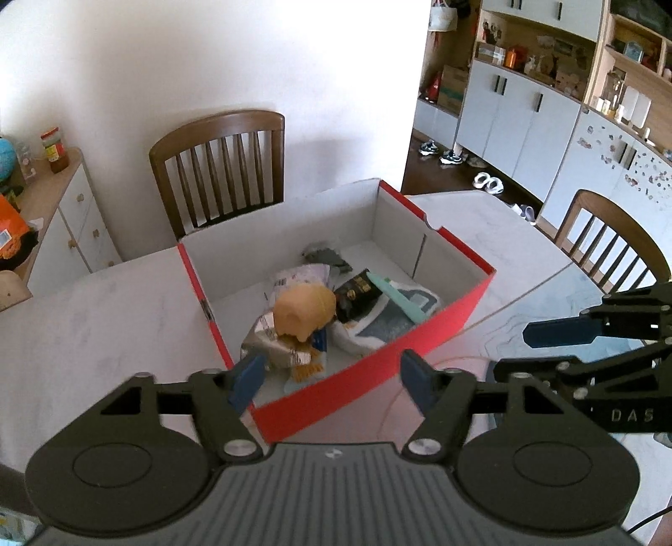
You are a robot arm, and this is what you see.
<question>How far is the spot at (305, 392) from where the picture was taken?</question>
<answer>Maybe 0.215 m.</answer>
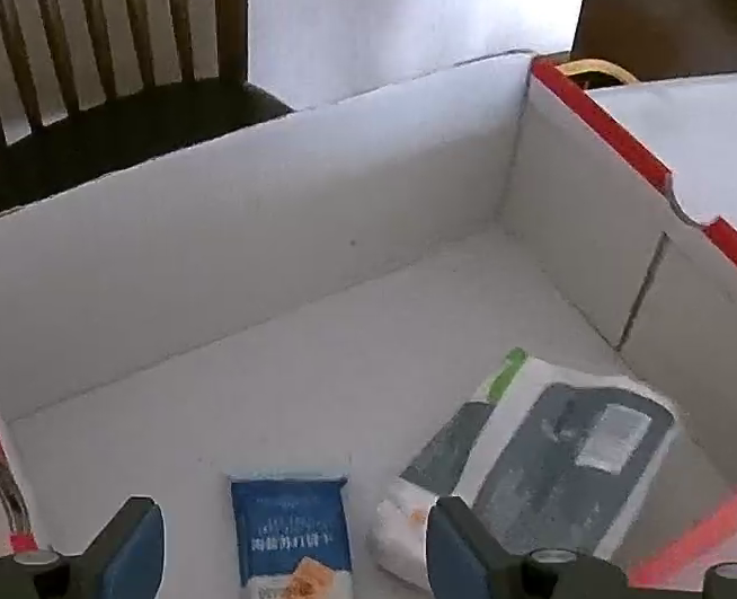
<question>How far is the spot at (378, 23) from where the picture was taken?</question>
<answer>Maybe 1.232 m.</answer>
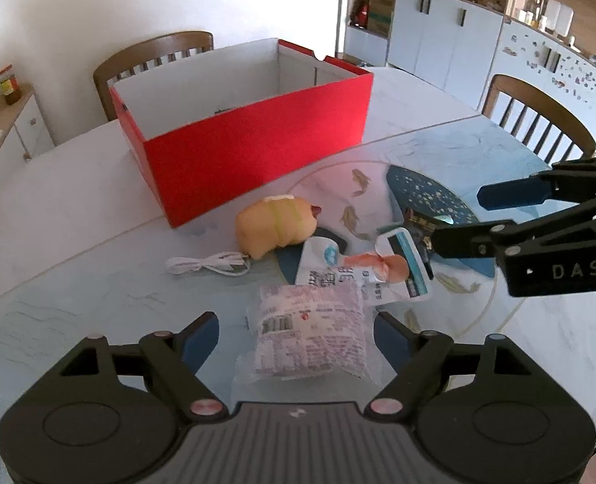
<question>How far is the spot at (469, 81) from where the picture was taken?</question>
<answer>Maybe 1.780 m.</answer>
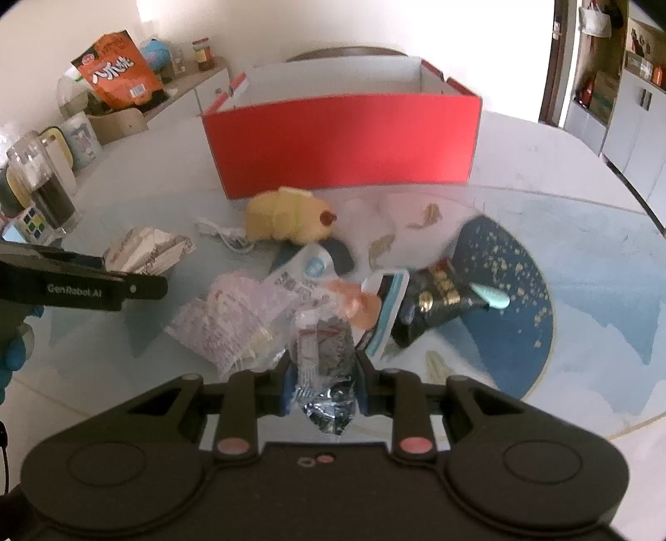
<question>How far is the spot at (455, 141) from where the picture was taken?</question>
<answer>Maybe 0.280 m.</answer>
